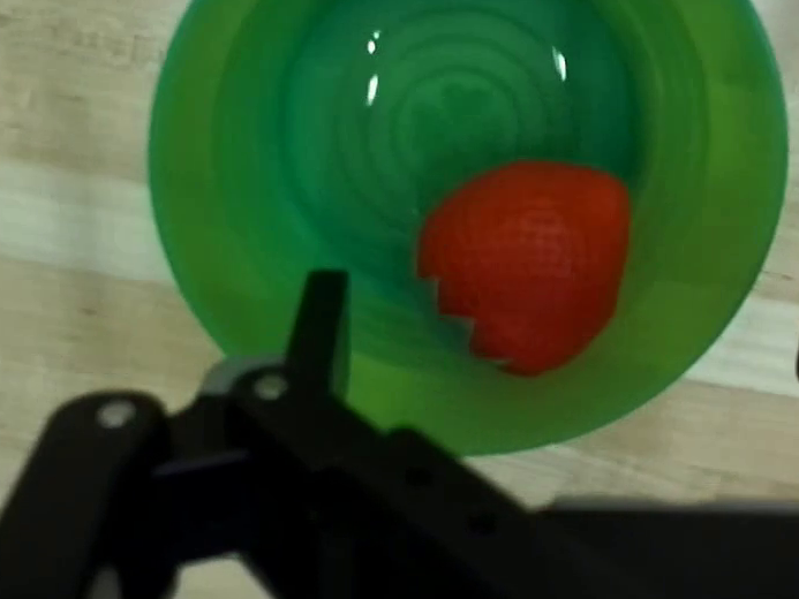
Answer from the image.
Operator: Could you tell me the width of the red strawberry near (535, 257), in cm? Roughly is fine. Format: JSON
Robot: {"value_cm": 4}
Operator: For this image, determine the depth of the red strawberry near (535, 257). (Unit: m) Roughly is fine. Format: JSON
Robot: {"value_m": 0.17}
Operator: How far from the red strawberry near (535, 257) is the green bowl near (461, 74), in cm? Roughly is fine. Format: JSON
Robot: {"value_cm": 5}
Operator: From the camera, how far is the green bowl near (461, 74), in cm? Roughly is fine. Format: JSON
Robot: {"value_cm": 19}
